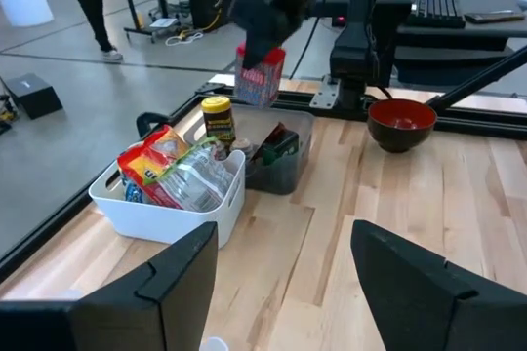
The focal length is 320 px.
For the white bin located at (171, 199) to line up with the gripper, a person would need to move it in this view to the right.
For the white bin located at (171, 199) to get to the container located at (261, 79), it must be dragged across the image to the right.
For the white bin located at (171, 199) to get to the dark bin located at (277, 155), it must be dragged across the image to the right.
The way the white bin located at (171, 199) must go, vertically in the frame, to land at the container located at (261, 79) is up.
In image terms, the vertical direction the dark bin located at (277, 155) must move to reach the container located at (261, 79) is up.
